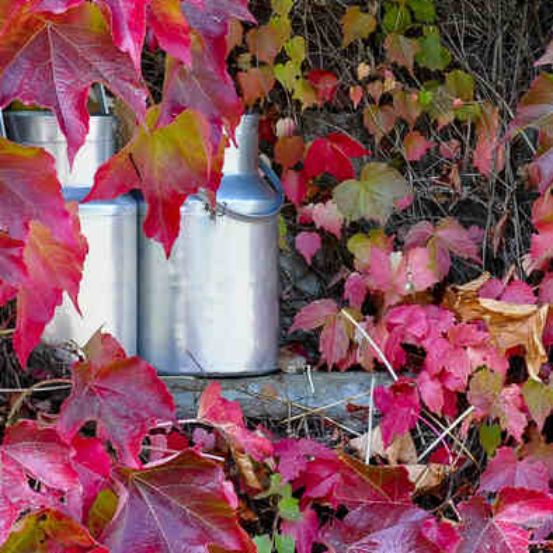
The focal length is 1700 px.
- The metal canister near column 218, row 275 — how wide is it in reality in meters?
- That'd be about 0.15 meters.
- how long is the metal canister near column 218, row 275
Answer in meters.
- 0.28 meters or so.
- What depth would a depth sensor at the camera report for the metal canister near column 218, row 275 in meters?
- Approximately 1.83 meters.
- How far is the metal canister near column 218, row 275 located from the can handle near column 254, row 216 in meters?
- Best guess: 0.08 meters.
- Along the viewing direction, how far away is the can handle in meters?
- Maybe 1.82 meters.
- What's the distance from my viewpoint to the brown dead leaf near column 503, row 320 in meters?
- The depth is 1.83 meters.
